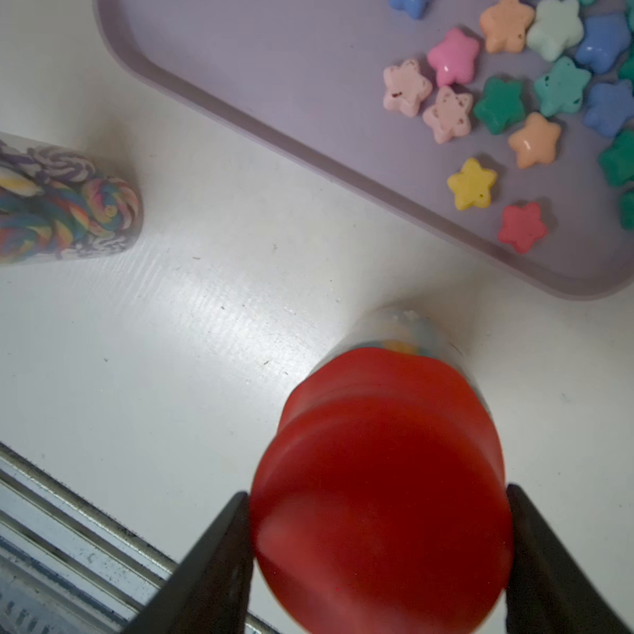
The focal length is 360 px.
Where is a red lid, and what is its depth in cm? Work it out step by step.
Position in the image: (382, 513)
Edges: (252, 491), (504, 491)
Apparent size = 504 - 252 = 252 px
Actual size ≈ 5.5 cm
Depth = focal length × actual size / apparent size = 360 × 5.5 / 252 = 7.9 cm
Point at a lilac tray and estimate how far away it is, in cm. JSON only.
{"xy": [277, 64], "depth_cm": 18.5}
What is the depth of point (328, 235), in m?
0.20
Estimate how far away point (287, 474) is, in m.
0.08
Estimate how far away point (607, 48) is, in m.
0.16
